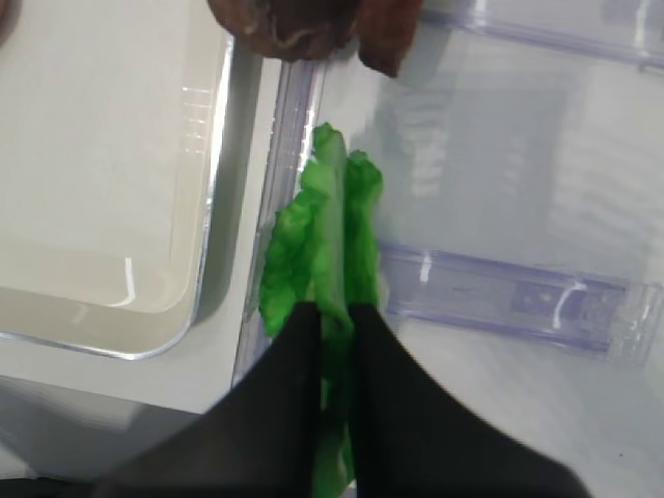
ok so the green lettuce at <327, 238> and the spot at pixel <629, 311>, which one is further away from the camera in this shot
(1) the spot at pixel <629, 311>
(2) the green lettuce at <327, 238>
1
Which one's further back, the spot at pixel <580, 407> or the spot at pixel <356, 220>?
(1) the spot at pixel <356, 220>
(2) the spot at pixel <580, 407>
2
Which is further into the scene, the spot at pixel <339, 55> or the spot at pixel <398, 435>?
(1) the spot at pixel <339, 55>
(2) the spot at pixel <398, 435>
1
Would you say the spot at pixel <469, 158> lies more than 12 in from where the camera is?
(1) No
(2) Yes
1
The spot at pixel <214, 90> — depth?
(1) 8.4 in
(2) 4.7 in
1
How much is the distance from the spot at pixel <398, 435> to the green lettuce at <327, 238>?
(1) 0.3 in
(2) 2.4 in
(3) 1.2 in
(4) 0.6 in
2
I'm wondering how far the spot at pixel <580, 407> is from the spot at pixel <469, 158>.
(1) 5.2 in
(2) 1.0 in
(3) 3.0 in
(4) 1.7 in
1
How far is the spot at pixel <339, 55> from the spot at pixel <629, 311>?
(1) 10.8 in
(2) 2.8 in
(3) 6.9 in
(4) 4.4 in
3
